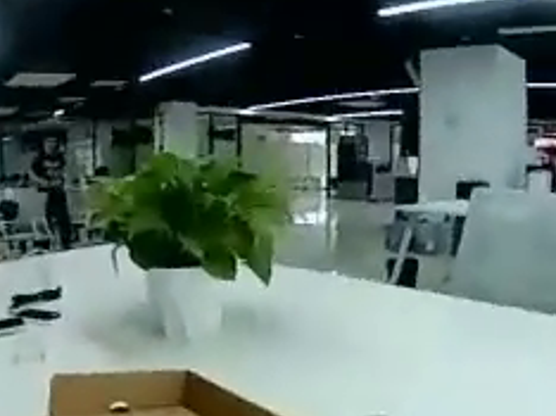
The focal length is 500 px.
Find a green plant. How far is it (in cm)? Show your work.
Location: (205, 215)
Endpoints: (183, 266), (198, 162)
Size in the image = √((198 − 183)² + (266 − 162)²) = 105 px
Physical size ≈ 18.1 cm
Depth = focal length × physical size / size in the image = 500 × 18.1 / 105 = 86.2 cm
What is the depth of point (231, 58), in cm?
515.5
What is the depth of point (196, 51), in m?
4.95
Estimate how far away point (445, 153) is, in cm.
529.6
